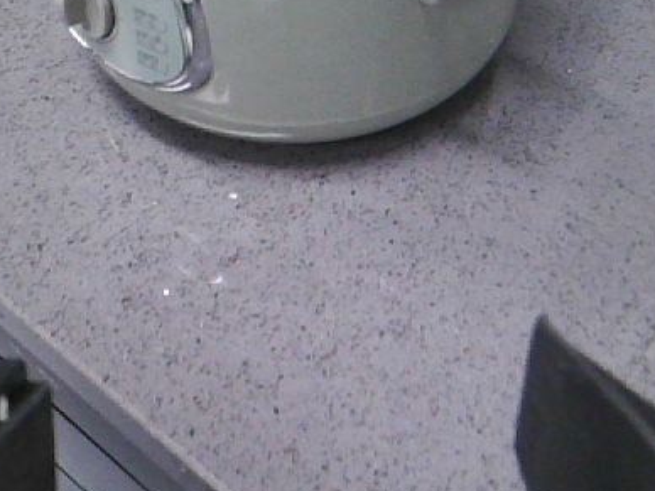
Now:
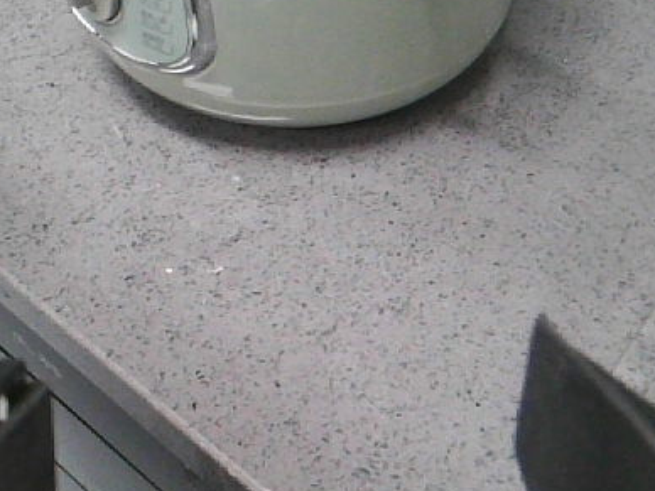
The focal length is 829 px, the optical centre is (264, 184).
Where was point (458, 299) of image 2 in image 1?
[459, 321]
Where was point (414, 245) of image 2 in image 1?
[415, 265]
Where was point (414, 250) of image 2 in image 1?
[415, 270]
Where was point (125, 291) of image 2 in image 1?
[121, 313]
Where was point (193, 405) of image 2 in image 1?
[190, 433]
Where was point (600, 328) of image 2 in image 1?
[604, 351]
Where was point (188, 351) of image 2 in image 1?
[185, 377]
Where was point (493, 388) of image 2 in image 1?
[495, 415]
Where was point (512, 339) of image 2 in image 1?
[514, 364]
